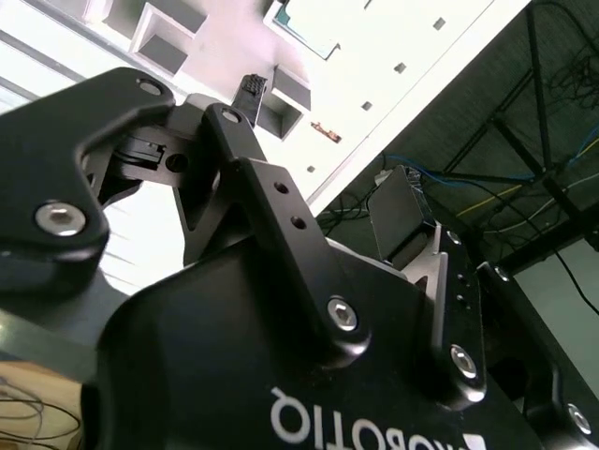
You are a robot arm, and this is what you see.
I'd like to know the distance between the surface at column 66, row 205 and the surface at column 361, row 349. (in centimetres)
5.7 cm
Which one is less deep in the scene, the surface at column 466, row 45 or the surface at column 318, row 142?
The surface at column 466, row 45
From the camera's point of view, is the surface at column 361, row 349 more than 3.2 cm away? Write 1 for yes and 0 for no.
1
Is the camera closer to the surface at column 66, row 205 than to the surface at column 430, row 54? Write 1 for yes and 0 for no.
1
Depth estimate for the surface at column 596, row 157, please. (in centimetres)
126.7 cm
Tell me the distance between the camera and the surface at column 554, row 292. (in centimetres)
113.9 cm
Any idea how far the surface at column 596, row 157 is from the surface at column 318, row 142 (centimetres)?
138.0 cm
